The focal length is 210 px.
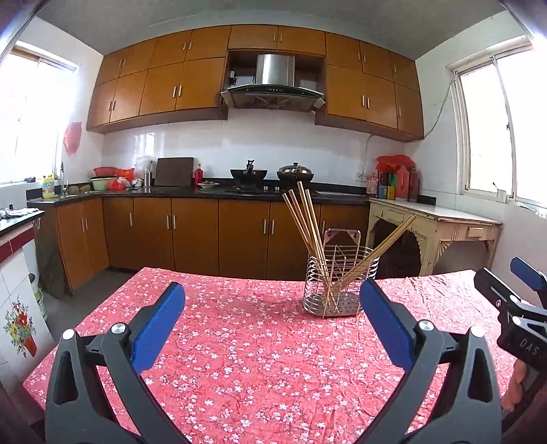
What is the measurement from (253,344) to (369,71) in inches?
86.44

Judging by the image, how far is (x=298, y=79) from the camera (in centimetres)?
179.1

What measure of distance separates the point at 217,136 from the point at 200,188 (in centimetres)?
57.0

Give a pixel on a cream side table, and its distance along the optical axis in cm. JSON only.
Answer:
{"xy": [441, 219], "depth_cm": 72.8}

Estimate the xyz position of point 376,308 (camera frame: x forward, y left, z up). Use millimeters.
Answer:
(90, -52, -43)

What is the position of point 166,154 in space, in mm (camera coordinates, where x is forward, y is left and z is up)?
(1892, 1095, 693)

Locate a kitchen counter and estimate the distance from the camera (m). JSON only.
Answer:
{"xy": [219, 191], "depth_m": 1.539}

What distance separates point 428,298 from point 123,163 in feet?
8.84

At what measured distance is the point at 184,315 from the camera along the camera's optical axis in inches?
13.81

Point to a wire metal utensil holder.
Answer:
(337, 283)

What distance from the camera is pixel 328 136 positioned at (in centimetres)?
193.1

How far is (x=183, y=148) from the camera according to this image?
74.52 inches

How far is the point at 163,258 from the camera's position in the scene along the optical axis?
60.18 inches

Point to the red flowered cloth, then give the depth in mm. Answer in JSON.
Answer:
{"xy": [246, 342], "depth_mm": 304}

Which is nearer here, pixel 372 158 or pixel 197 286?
pixel 197 286

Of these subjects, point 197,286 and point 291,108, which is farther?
point 291,108

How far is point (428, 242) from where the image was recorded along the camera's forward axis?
799mm

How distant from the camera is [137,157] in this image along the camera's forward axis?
1.88 meters

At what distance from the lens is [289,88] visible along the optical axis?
1.42 m

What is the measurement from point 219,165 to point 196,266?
0.98 meters
